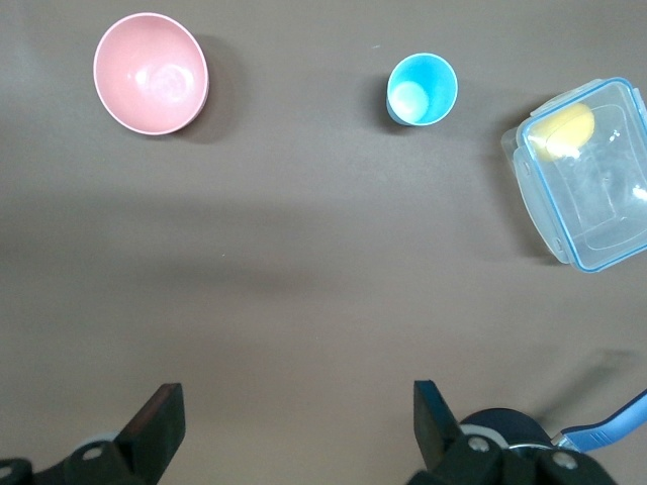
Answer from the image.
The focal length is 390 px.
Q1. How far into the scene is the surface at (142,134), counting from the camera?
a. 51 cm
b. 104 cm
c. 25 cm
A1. a.

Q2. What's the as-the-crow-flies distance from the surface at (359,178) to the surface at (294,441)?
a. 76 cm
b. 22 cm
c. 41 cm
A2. c.

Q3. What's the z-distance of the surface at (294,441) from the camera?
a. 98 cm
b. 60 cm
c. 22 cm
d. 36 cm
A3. b.

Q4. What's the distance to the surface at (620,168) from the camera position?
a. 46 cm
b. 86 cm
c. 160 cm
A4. a.

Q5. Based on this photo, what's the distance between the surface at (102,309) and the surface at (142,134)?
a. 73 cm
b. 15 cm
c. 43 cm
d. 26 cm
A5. d.

